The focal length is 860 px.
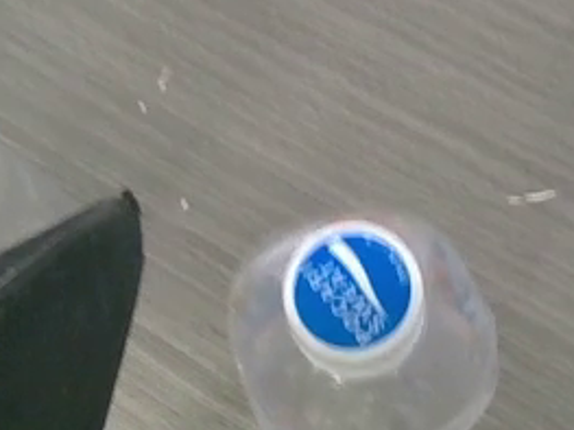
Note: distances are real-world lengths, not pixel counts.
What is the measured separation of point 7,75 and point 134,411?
0.178 m

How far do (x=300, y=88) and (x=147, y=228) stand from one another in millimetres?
97

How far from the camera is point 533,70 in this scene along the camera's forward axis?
0.403 meters

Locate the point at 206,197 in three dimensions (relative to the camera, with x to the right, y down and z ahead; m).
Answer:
(-0.036, -0.009, 0.401)

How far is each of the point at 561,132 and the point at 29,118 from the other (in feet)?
0.836

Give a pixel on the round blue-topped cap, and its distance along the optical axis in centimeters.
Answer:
(352,291), 17.6 centimeters

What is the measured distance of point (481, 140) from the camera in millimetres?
395

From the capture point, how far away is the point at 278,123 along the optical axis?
1.345 feet

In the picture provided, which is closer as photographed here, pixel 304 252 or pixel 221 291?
pixel 304 252

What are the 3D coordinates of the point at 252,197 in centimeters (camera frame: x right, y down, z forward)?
(-1.5, -0.9, 39.9)

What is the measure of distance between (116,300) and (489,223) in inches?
10.35

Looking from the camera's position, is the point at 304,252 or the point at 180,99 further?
the point at 180,99

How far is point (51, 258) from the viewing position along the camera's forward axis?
12.1 centimetres

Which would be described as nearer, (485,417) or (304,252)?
(304,252)

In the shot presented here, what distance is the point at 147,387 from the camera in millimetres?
377

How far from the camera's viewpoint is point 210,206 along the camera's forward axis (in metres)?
0.400

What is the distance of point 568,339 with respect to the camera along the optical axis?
361mm

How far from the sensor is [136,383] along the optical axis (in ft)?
1.241
